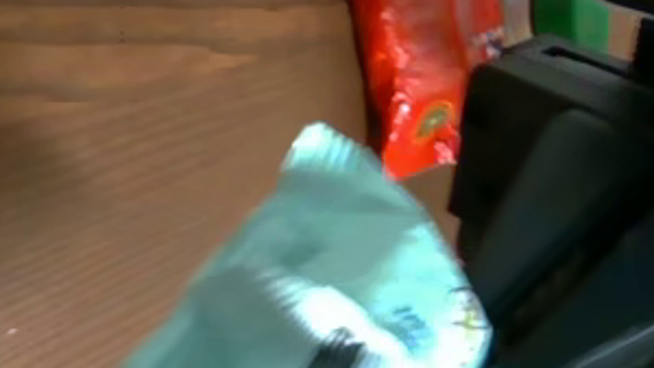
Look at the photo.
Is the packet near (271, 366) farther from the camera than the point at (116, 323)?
no
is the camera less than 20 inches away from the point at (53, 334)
yes
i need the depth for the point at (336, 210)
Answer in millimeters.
It's about 95 millimeters away.
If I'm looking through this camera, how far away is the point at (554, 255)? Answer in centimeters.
Estimated at 12.5 centimeters.
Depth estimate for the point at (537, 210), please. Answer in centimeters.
The depth is 13.1 centimeters.
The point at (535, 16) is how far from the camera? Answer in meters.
Looks like 0.435 meters.
